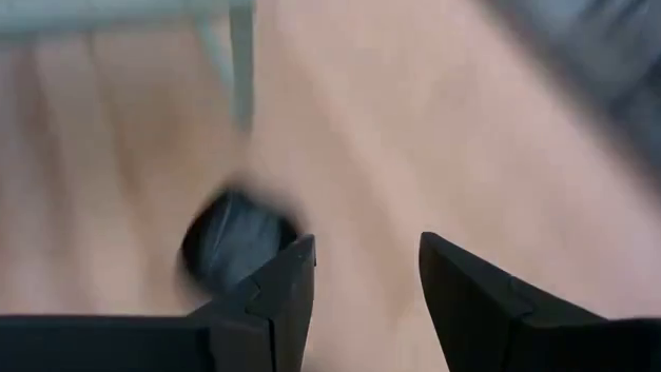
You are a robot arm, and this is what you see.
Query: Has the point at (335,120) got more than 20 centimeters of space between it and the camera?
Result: yes
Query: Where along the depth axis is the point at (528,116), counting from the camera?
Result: 39.6 centimeters
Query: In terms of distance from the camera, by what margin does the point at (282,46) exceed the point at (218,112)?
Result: 5.3 centimeters
